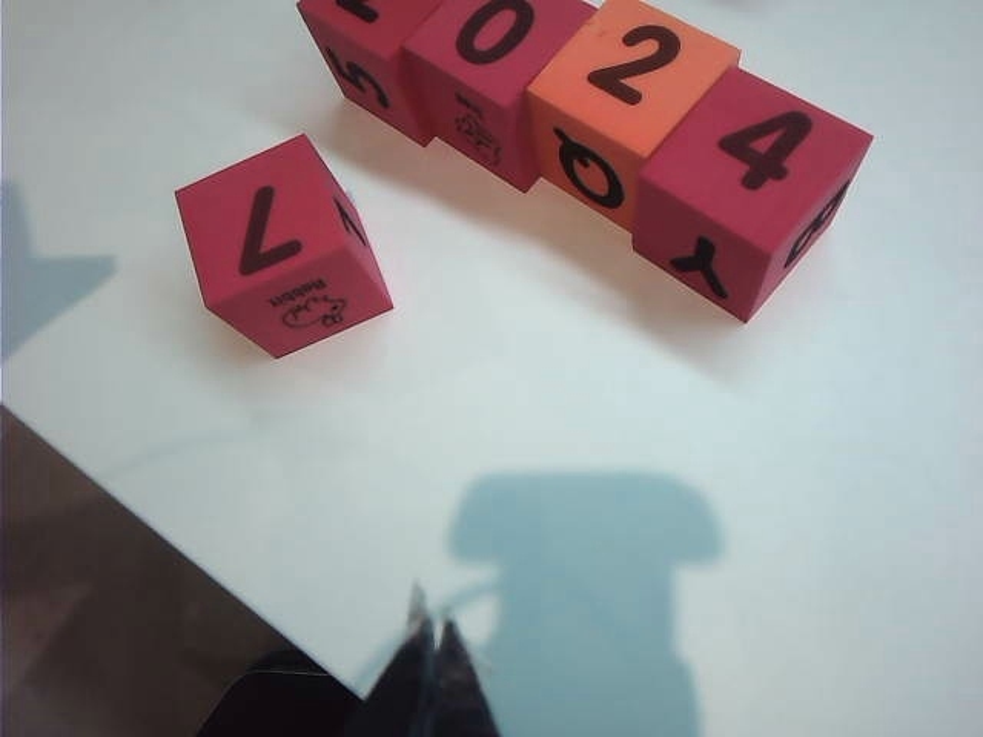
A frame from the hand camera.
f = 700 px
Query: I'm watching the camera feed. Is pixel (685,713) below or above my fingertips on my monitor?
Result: below
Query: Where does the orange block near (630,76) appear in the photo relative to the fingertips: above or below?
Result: above
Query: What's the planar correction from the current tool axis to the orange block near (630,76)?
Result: right: 48 mm / up: 42 mm
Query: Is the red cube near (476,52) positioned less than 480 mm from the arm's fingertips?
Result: yes
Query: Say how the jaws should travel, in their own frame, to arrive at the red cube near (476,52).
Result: left: 4 mm / up: 47 mm / forward: 204 mm
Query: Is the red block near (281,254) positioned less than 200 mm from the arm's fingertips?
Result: yes
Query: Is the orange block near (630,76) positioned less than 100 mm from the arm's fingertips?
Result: no
